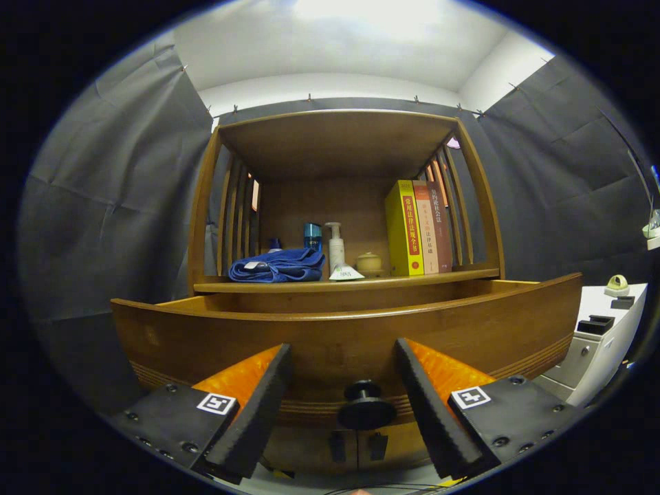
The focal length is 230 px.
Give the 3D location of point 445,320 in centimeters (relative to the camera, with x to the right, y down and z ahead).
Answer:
(8.7, 6.3, 14.5)

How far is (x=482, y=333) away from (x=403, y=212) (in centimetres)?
44.6

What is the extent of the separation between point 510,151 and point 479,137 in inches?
10.46

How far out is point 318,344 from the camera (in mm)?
145

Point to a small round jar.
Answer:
(368, 262)

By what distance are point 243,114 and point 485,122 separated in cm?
188.3

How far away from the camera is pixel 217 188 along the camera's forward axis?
3.614ft

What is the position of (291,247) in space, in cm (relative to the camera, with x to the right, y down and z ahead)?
(-12.2, -0.2, 71.3)

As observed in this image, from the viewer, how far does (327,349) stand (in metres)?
0.14

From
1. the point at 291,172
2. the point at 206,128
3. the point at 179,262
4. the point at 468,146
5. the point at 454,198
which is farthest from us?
the point at 206,128

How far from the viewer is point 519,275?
95.9 cm

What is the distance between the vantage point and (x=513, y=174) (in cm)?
104.8

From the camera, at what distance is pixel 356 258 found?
694 millimetres

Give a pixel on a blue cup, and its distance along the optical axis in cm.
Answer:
(311, 234), 65.1 cm

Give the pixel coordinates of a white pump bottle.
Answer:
[336,246]

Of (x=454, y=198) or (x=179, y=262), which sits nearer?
(x=454, y=198)

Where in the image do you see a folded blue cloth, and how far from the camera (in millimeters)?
[278, 266], 439 millimeters

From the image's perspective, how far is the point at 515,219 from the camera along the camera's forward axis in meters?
1.03

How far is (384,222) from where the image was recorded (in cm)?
71.4

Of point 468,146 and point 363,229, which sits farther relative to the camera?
point 363,229

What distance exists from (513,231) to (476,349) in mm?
1328

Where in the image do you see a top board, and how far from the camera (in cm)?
(336, 141), 51.3 cm
